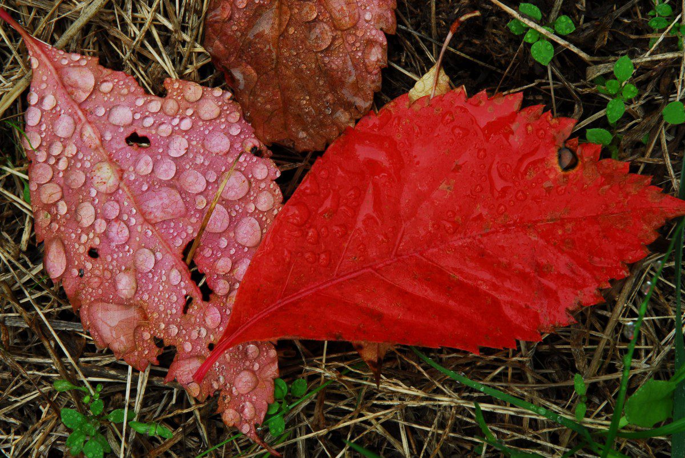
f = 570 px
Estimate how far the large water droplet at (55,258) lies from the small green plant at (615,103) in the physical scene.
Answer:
93 millimeters.
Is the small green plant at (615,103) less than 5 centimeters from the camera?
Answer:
No.
